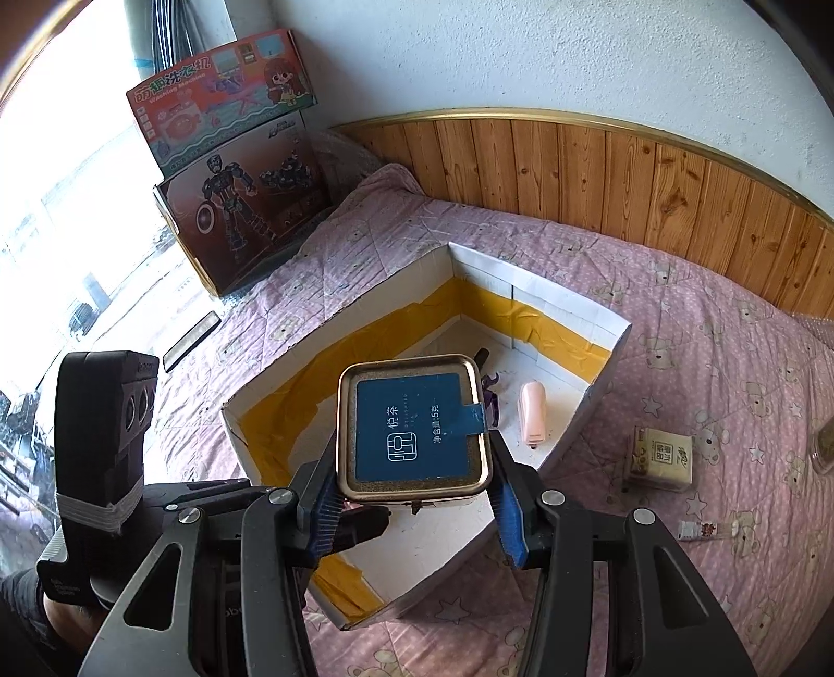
**Question:** Planning a pinch grasp on the blue label: how wide is it?
**Answer:** 4.0 cm

**Question:** Which sits closer to the camera, the toy carton located at (238, 208) or the blue label, in this frame?
**Answer:** the blue label

